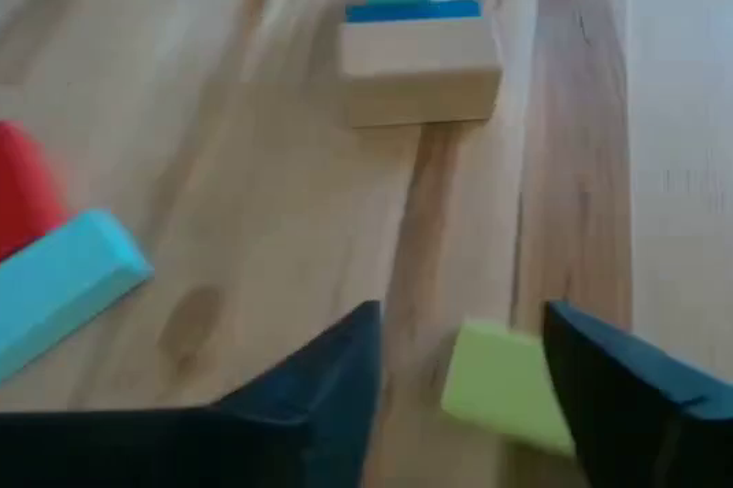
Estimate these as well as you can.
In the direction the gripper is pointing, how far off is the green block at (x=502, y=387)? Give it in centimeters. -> 1.4
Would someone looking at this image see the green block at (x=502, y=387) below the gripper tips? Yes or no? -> Yes
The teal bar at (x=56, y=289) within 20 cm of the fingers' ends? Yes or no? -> Yes
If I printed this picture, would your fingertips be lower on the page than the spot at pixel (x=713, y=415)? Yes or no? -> No
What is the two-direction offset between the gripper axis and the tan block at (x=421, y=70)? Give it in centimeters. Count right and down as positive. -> (-1.3, -5.7)
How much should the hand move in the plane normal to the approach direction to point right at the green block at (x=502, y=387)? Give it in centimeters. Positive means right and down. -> (1.2, 3.2)
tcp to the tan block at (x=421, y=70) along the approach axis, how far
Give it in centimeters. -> 8.2
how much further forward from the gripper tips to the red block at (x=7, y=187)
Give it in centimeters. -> 6.0
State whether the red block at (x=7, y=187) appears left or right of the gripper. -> left
